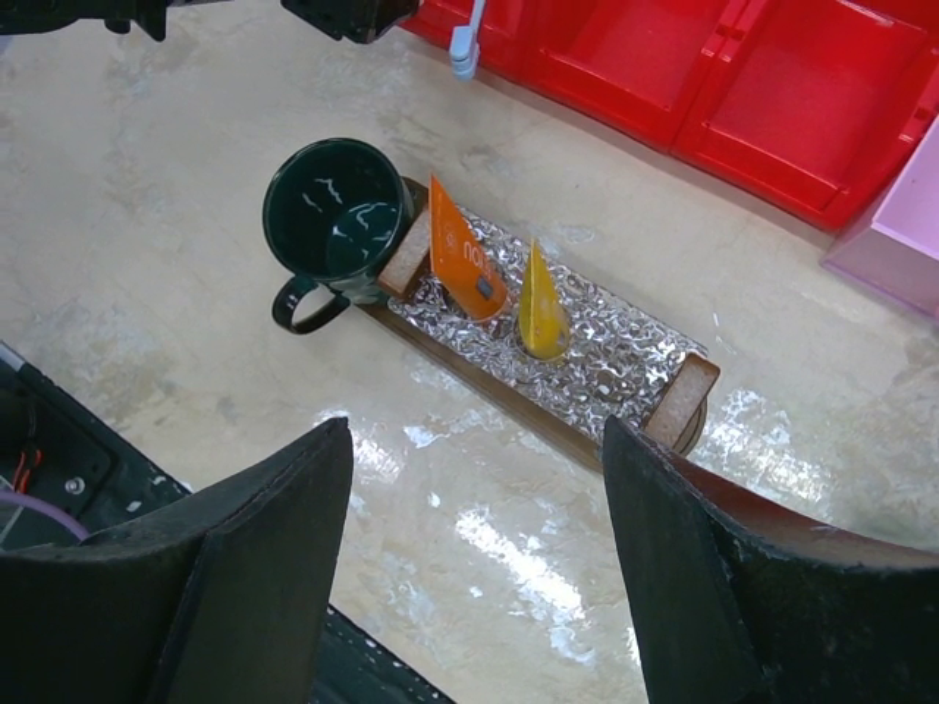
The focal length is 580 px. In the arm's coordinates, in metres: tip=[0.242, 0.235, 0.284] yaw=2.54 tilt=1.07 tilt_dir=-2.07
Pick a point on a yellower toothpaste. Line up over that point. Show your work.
Yellower toothpaste: at (540, 305)
Where the gripper would land: (549, 455)
Gap right in the image ≈ 0.009 m
Gap up in the image ≈ 0.061 m
Image right, in the arm's axes = (cos(yaw), sin(yaw)) = (cos(2.54), sin(2.54)) = (-0.824, 0.566)
Image up, in the arm's axes = (-sin(yaw), cos(yaw)) = (-0.566, -0.824)
Move = gap right * image right + gap up * image up = 0.009 * (-0.824, 0.566) + 0.061 * (-0.566, -0.824) = (-0.042, -0.045) m
New position = tip + move = (0.242, 0.235) + (-0.042, -0.045) = (0.200, 0.190) m
Distance to move = sqrt((-0.042)^2 + (-0.045)^2) = 0.062 m
Lined up to begin with (within 0.02 m)? 0.062 >= 0.02, so no
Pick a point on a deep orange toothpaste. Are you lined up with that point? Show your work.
Deep orange toothpaste: at (462, 272)
Where the gripper would land: (549, 455)
Gap right in the image ≈ -0.029 m
Gap up in the image ≈ 0.082 m
Image right, in the arm's axes = (cos(yaw), sin(yaw)) = (cos(2.54), sin(2.54)) = (-0.824, 0.566)
Image up, in the arm's axes = (-sin(yaw), cos(yaw)) = (-0.566, -0.824)
Move = gap right * image right + gap up * image up = -0.029 * (-0.824, 0.566) + 0.082 * (-0.566, -0.824) = (-0.023, -0.084) m
New position = tip + move = (0.242, 0.235) + (-0.023, -0.084) = (0.219, 0.151) m
Distance to move = sqrt((-0.023)^2 + (-0.084)^2) = 0.087 m
Lined up (within 0.02 m)? 0.087 >= 0.02, so no
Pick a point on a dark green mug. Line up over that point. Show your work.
Dark green mug: at (338, 220)
Where the gripper would land: (549, 455)
Gap right in the image ≈ -0.145 m
Gap up in the image ≈ 0.165 m
Image right, in the arm's axes = (cos(yaw), sin(yaw)) = (cos(2.54), sin(2.54)) = (-0.824, 0.566)
Image up, in the arm's axes = (-sin(yaw), cos(yaw)) = (-0.566, -0.824)
Move = gap right * image right + gap up * image up = -0.145 * (-0.824, 0.566) + 0.165 * (-0.566, -0.824) = (0.026, -0.218) m
New position = tip + move = (0.242, 0.235) + (0.026, -0.218) = (0.268, 0.017) m
Distance to move = sqrt(0.026^2 + (-0.218)^2) = 0.220 m
Lined up to begin with (within 0.02 m)? 0.220 >= 0.02, so no
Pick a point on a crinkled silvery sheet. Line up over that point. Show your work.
Crinkled silvery sheet: at (616, 360)
Where the gripper would land: (549, 455)
Gap right in the image ≈ 0.045 m
Gap up in the image ≈ 0.050 m
Image right, in the arm's axes = (cos(yaw), sin(yaw)) = (cos(2.54), sin(2.54)) = (-0.824, 0.566)
Image up, in the arm's axes = (-sin(yaw), cos(yaw)) = (-0.566, -0.824)
Move = gap right * image right + gap up * image up = 0.045 * (-0.824, 0.566) + 0.050 * (-0.566, -0.824) = (-0.065, -0.016) m
New position = tip + move = (0.242, 0.235) + (-0.065, -0.016) = (0.177, 0.219) m
Distance to move = sqrt((-0.065)^2 + (-0.016)^2) = 0.067 m
Lined up to begin with (within 0.02 m)? 0.067 >= 0.02, so no
